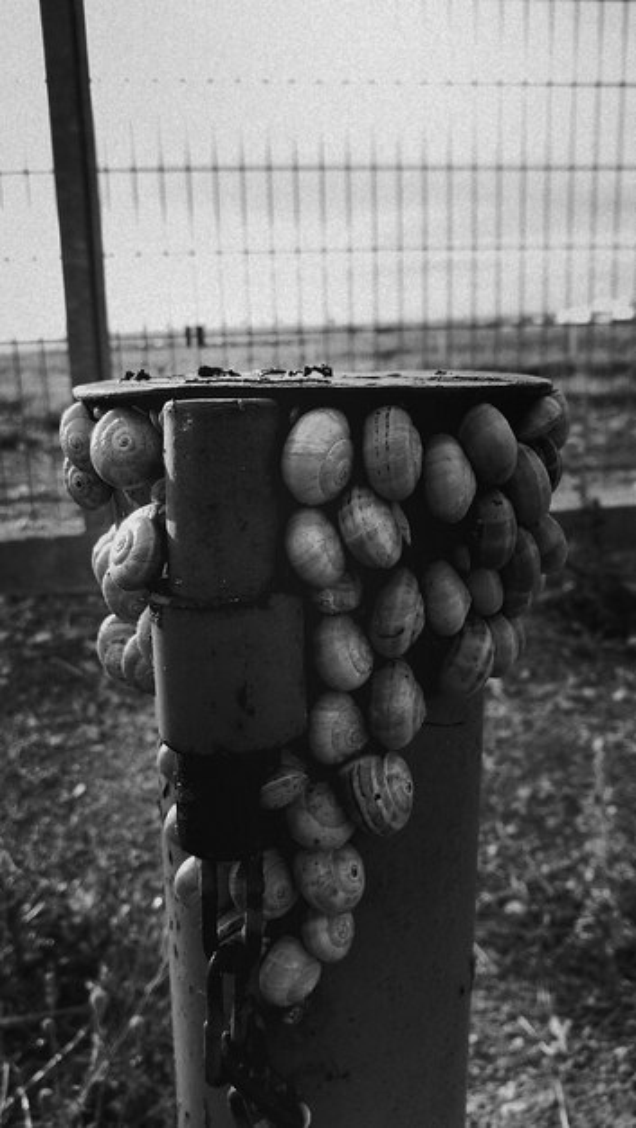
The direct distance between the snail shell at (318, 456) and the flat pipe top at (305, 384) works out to 1.8cm.
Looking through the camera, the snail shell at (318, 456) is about 31.2cm away.
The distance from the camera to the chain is 33.0cm.
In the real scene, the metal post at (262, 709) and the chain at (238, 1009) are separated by 6.2cm, point to point.
